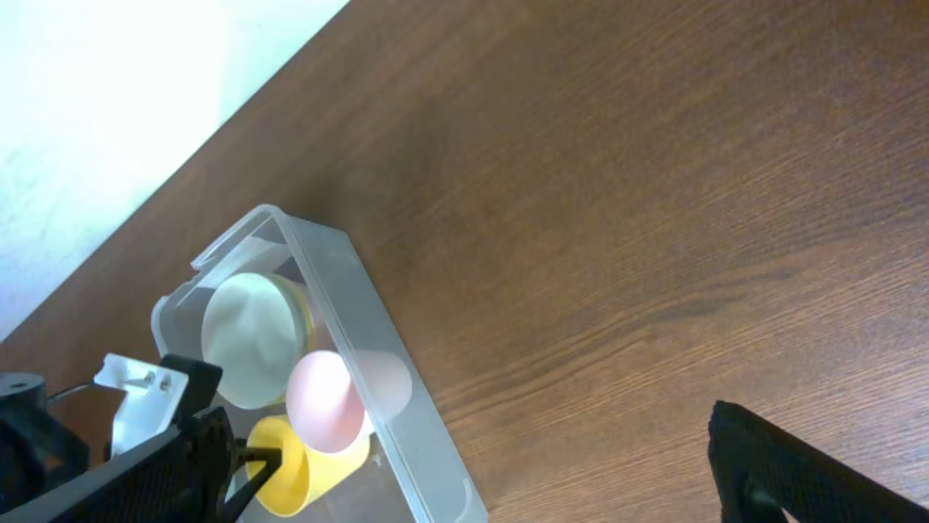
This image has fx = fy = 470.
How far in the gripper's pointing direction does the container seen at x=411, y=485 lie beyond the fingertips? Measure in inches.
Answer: about 6.0in
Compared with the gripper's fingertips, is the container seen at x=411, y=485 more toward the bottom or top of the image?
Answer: bottom
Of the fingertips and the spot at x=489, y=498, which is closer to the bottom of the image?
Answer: the spot at x=489, y=498
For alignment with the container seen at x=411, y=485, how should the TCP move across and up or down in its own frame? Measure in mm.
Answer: left 34mm and down 198mm
